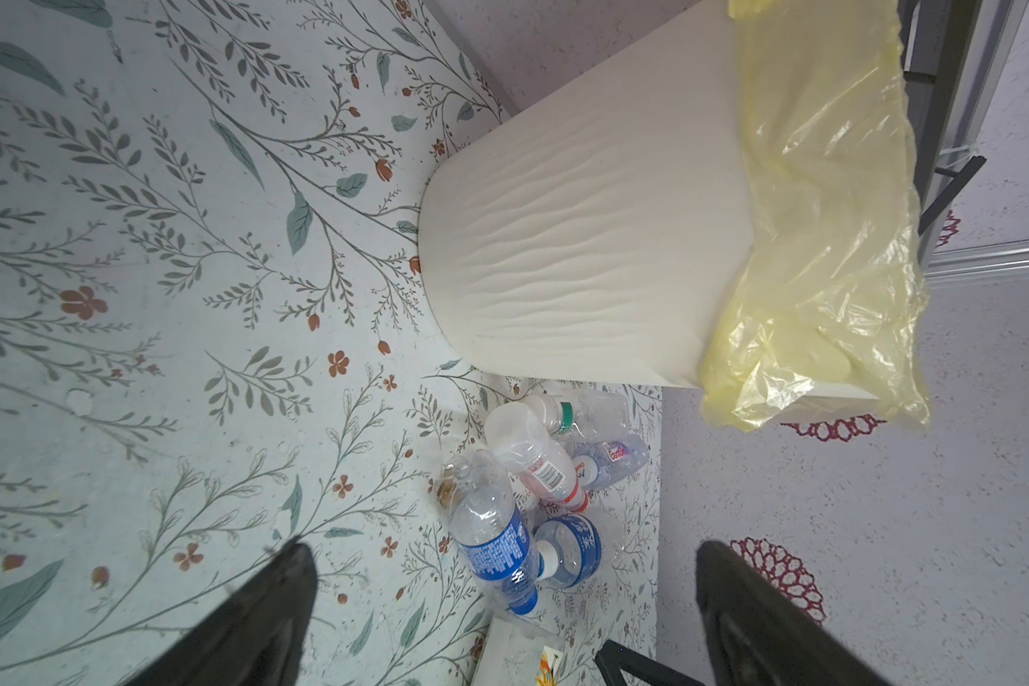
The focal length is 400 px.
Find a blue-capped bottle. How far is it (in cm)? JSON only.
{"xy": [483, 521], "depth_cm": 31.0}
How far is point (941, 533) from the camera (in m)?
0.597
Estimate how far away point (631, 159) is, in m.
0.220
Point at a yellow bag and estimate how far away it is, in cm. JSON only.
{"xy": [823, 311], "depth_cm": 18.3}
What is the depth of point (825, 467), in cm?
69.9
